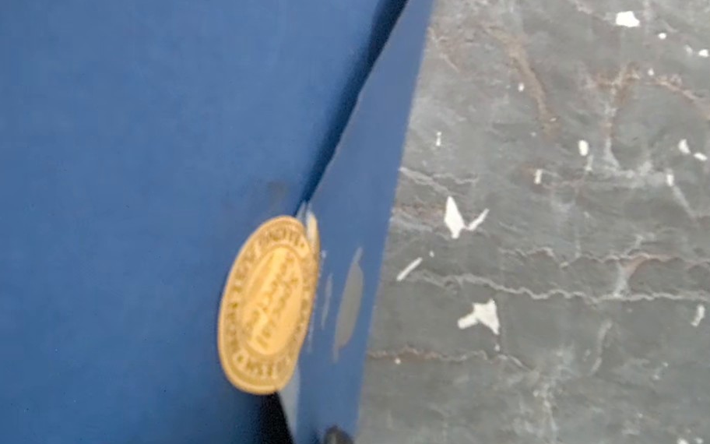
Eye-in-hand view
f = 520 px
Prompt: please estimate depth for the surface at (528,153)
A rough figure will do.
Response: The depth is 6 in.

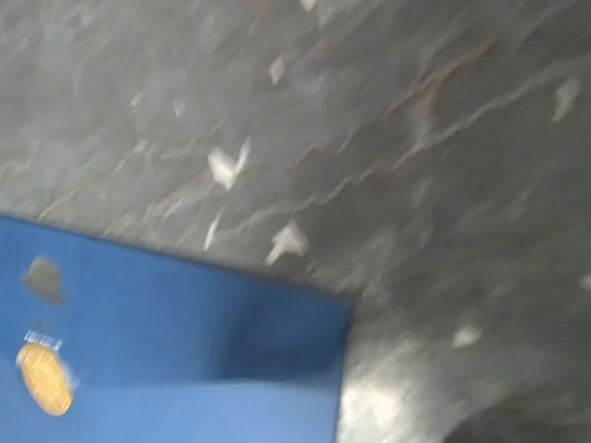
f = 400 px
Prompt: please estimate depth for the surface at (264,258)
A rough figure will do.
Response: The depth is 4 in.

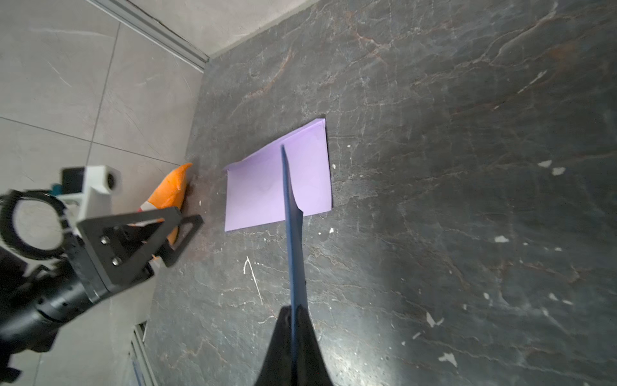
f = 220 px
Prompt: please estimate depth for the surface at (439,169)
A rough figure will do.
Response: The depth is 7 in.

